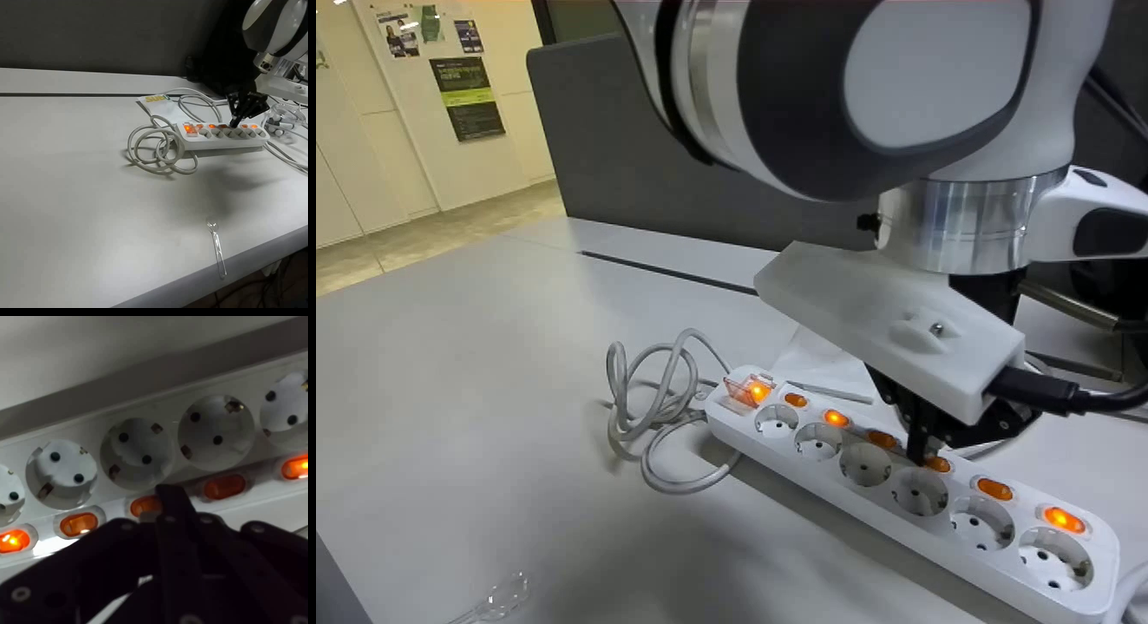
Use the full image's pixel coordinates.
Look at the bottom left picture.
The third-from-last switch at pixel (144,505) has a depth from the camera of 7 in.
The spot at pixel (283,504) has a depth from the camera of 10 in.
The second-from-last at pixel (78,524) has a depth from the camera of 7 in.
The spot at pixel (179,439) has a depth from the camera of 7 in.
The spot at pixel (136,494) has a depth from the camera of 7 in.
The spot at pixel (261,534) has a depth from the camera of 5 in.
